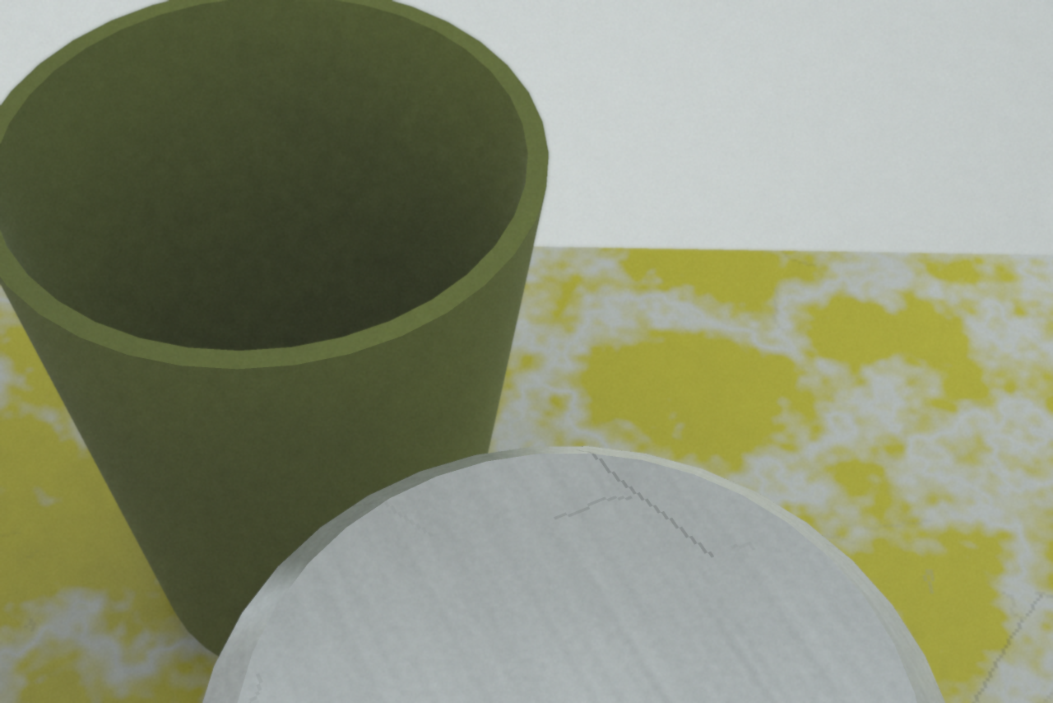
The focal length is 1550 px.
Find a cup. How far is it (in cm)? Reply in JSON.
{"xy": [268, 243], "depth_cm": 27.1}
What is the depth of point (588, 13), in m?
1.420
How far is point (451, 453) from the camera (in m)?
0.230
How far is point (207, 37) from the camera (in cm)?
24.3
